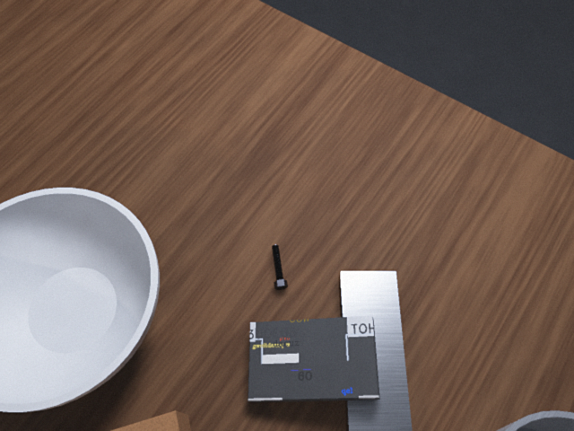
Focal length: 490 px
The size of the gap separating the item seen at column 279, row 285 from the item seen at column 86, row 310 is 9.0 cm.
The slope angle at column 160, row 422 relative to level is 1 degree.
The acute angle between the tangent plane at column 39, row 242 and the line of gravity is 46 degrees.
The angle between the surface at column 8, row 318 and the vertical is 54 degrees.
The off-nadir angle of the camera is 25 degrees.
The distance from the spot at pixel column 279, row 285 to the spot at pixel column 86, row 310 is 15.1 cm.
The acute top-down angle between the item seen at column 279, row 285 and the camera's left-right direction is 82 degrees.
